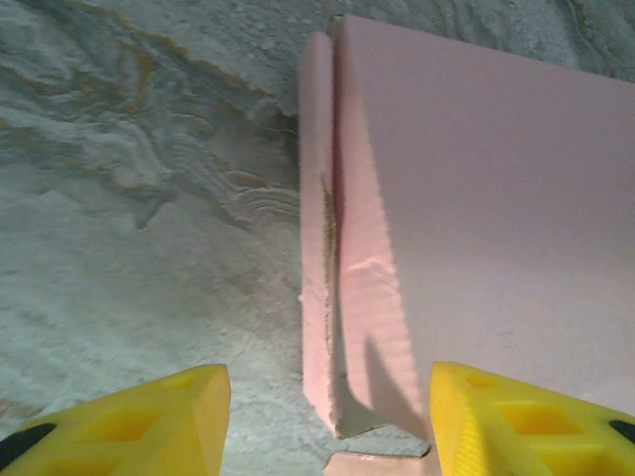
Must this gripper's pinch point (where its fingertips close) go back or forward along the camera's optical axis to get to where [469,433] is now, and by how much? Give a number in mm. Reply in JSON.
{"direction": "back", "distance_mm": 24}

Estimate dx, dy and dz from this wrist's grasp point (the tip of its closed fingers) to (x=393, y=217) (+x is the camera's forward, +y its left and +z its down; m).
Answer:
(0.028, -0.021, -0.042)

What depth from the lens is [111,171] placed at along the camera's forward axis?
133 millimetres

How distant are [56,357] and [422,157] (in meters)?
0.138

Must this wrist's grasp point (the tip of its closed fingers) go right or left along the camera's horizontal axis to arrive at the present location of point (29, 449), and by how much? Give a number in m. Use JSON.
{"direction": "left", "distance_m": 0.045}

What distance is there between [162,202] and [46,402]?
75 millimetres

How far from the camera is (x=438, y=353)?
0.399 ft

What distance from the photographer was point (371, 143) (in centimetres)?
12.2

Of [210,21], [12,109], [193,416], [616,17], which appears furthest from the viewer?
[616,17]

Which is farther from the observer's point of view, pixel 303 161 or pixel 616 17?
pixel 616 17

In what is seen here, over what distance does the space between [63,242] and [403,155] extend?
4.54 inches

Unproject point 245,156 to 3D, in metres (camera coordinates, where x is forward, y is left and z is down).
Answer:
(0.152, 0.030, -0.032)

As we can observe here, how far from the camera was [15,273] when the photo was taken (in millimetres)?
122

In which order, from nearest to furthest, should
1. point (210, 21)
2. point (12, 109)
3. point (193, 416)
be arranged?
point (193, 416) < point (12, 109) < point (210, 21)

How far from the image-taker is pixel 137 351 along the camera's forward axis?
0.448 feet

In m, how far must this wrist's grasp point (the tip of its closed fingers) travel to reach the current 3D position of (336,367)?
0.043

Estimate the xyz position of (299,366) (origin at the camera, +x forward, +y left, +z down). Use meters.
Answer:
(0.162, 0.010, 0.053)

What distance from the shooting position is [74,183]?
128 mm

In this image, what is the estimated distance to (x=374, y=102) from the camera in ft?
0.408

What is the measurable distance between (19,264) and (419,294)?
12.7 centimetres

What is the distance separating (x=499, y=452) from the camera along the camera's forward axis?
2.26 inches

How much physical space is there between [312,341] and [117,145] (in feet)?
0.325

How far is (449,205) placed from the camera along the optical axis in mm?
132

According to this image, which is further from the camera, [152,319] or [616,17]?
[616,17]

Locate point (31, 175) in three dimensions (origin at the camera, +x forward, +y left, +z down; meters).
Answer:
(0.123, 0.093, -0.020)

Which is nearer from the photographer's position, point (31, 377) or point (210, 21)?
point (31, 377)

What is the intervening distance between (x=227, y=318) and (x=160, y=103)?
8.3 centimetres
